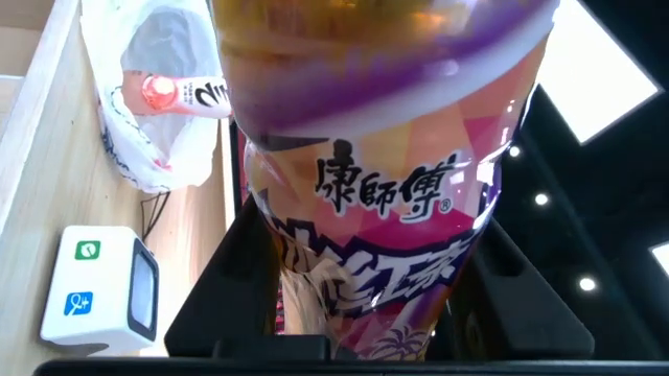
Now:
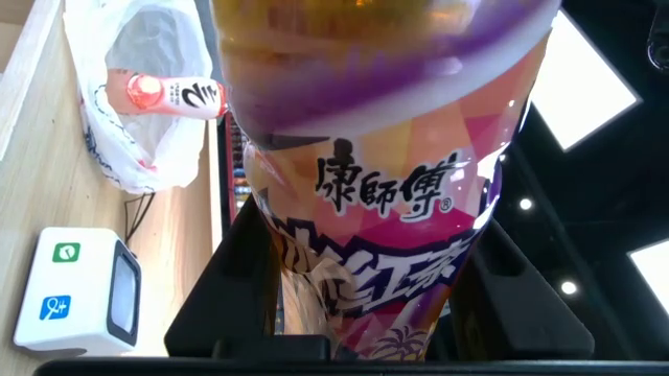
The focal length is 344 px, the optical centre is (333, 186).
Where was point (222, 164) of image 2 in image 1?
[234, 163]
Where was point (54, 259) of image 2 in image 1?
[77, 257]
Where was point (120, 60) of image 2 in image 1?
[135, 61]
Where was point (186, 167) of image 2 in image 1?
[200, 166]
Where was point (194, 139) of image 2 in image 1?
[208, 138]
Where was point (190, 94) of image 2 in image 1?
[203, 94]
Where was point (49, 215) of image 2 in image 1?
[71, 213]
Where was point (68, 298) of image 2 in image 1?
[90, 294]
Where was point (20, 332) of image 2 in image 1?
[46, 327]
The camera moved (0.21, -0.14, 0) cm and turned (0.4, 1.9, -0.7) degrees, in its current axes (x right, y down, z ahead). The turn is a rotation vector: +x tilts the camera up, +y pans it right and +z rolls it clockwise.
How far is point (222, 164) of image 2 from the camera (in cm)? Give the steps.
Same point in image 1: (234, 163)
Lens distortion: small
Without the rotation = (234, 163) rotated by (-0.4, -1.9, 0.7) degrees = (222, 164)
Parallax in x = 222 − 222 = 0 px, too small to triangulate
Estimated depth ≈ 81.0 cm
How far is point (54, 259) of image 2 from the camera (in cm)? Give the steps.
Same point in image 1: (77, 257)
Lens distortion: small
Without the rotation = (77, 257) rotated by (-0.4, -1.9, 0.7) degrees = (58, 258)
Parallax in x = 58 − 54 = 4 px, too small to triangulate
Estimated depth ≈ 27.6 cm
